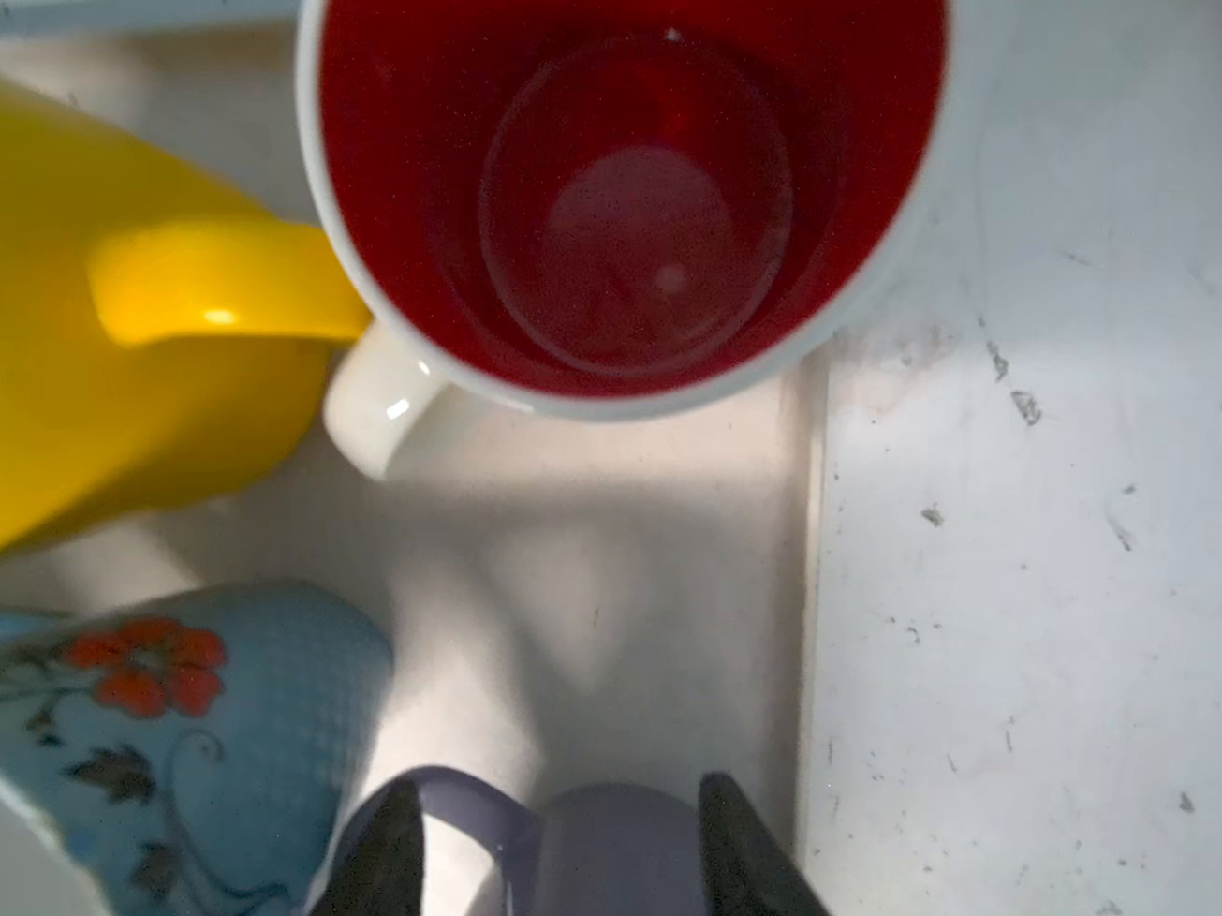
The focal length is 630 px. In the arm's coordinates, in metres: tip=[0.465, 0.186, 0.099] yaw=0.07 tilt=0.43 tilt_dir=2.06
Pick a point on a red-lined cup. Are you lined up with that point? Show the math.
Red-lined cup: pixel (621, 134)
Spot straight below the gripper: (600, 621)
Offset right in the picture ≈ 0.006 m
Offset up in the picture ≈ 0.116 m
Picture right, in the arm's axes = (cos(yaw), sin(yaw)) = (cos(0.07), sin(0.07)) = (0.998, 0.070)
Picture up, in the arm's axes = (-sin(yaw), cos(yaw)) = (-0.070, 0.998)
Move = offset right · picture right + offset up · picture up = 0.006 · (0.998, 0.070) + 0.116 · (-0.070, 0.998) = (-0.002, 0.116) m
New position = tip + move = (0.465, 0.186) + (-0.002, 0.116) = (0.463, 0.302) m
Distance to move = √((-0.002)² + 0.116²) = 0.116 m
Lined up (within 0.02 m)? 0.116 ≥ 0.02, so no
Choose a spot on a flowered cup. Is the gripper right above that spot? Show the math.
Flowered cup: pixel (78, 737)
Spot straight below the gripper: (600, 621)
Offset right in the picture ≈ -0.064 m
Offset up in the picture ≈ 0.013 m (as if seen from straight overhead; perspective puts the point's pixel below the landing spot)
Picture right, in the arm's axes = (cos(yaw), sin(yaw)) = (cos(0.07), sin(0.07)) = (0.998, 0.070)
Picture up, in the arm's axes = (-sin(yaw), cos(yaw)) = (-0.070, 0.998)
Move = offset right · picture right + offset up · picture up = -0.064 · (0.998, 0.070) + 0.013 · (-0.070, 0.998) = (-0.065, 0.008) m
New position = tip + move = (0.465, 0.186) + (-0.065, 0.008) = (0.400, 0.194) m
Distance to move = √((-0.065)² + 0.008²) = 0.065 m
Lined up (within 0.02 m)? 0.065 ≥ 0.02, so no
